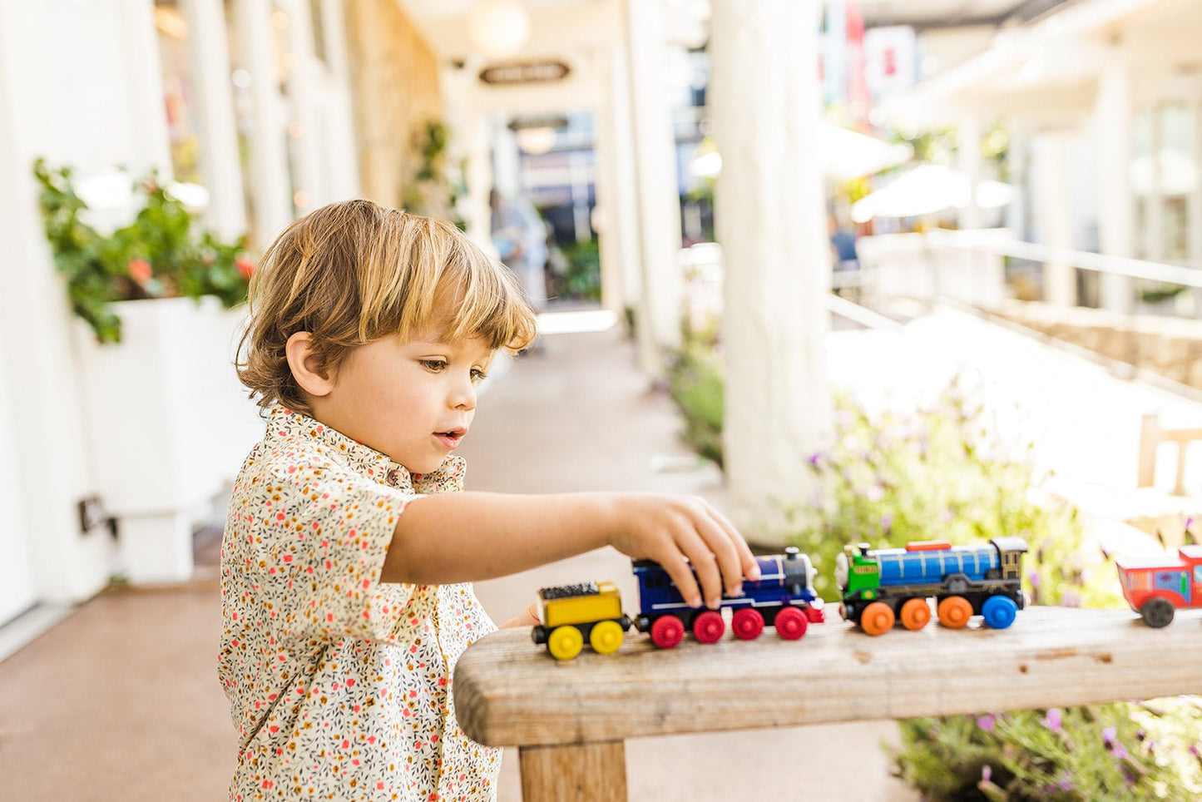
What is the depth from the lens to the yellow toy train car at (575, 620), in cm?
95.3
